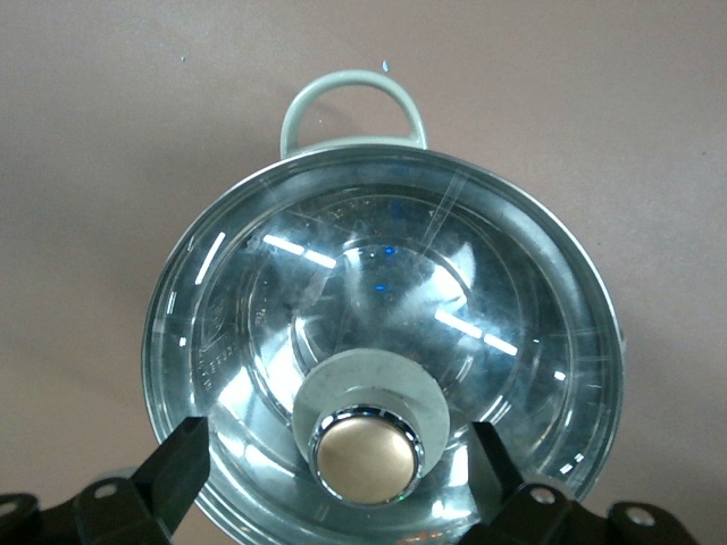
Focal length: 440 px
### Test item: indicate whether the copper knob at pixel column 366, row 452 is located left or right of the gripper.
The answer is right.

